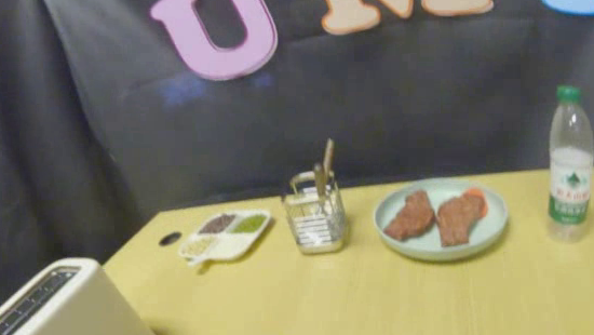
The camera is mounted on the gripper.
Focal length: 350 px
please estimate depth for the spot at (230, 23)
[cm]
73.0 centimeters, roughly.
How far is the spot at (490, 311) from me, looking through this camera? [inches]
Roughly 12.5 inches.
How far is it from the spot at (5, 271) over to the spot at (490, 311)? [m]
About 0.997 meters apart.
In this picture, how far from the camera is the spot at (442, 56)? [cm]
Approximately 63.6 centimeters.
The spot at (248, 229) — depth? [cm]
About 62.8 centimeters.
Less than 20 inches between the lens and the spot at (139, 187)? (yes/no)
no
